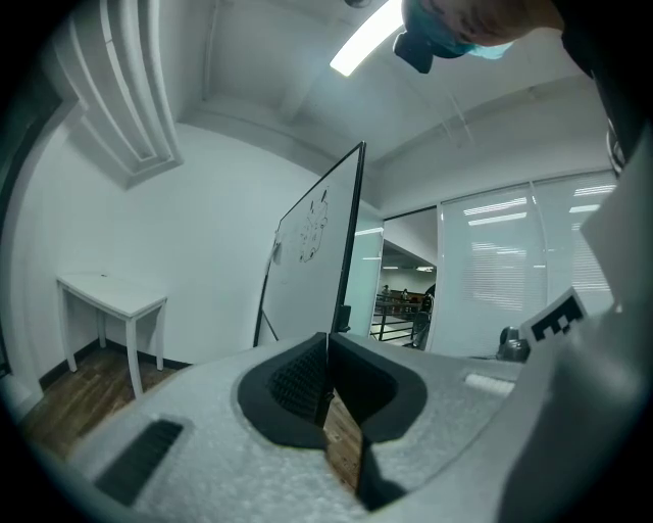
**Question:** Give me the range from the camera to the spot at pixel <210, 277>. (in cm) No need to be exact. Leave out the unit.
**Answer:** 124

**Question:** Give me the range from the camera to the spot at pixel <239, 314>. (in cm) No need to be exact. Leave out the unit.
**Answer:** 136

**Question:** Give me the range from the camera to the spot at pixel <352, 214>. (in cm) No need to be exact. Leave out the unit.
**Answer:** 43

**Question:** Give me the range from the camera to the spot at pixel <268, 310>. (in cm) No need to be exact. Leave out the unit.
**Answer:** 109

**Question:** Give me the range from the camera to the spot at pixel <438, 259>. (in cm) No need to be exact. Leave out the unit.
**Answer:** 157

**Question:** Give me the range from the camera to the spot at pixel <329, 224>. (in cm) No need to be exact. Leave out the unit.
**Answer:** 54

